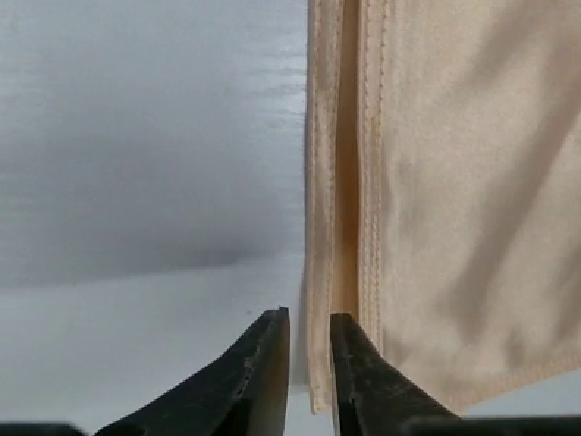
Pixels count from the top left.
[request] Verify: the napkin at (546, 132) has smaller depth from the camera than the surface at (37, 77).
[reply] no
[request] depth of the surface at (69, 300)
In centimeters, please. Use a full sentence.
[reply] The camera is separated from the surface at (69, 300) by 15.9 cm.
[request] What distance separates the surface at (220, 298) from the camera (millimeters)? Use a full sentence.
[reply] Seen from the camera, the surface at (220, 298) lies at a depth of 171 mm.
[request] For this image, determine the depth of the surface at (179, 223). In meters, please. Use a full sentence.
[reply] The surface at (179, 223) is at a depth of 0.155 m.
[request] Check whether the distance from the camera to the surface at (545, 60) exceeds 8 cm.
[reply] yes
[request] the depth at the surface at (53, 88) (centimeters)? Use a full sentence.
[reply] The range from the camera to the surface at (53, 88) is 13.0 cm.
